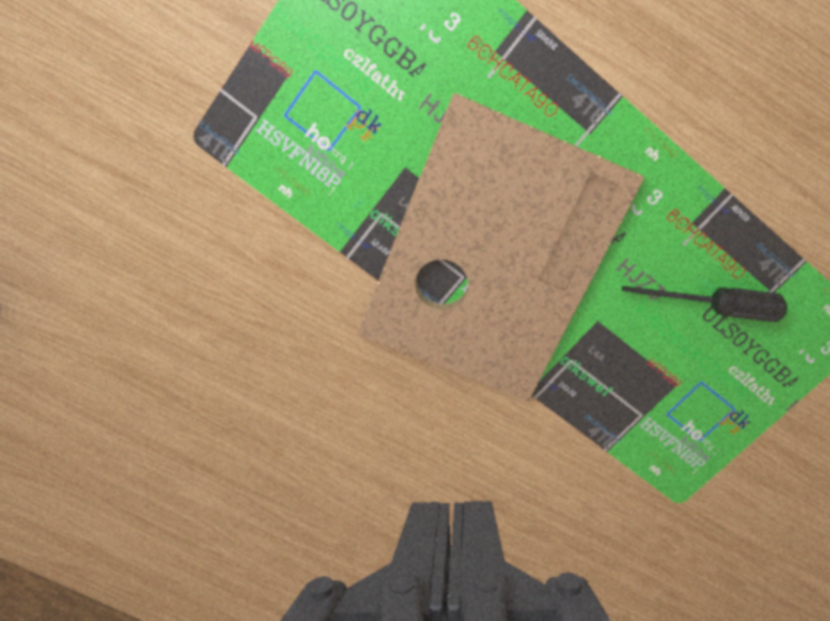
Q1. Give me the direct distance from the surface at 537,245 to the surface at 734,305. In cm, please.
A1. about 14cm

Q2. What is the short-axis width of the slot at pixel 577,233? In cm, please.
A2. about 2cm

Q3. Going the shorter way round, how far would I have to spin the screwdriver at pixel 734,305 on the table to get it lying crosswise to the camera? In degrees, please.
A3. about 6°

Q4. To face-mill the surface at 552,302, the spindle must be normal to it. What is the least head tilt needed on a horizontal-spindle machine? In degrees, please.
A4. about 90°

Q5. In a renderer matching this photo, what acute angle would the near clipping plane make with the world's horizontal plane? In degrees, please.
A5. about 23°

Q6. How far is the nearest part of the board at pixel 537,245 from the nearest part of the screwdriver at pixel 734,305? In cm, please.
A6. about 2cm

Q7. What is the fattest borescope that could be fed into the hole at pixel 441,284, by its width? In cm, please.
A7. about 4cm

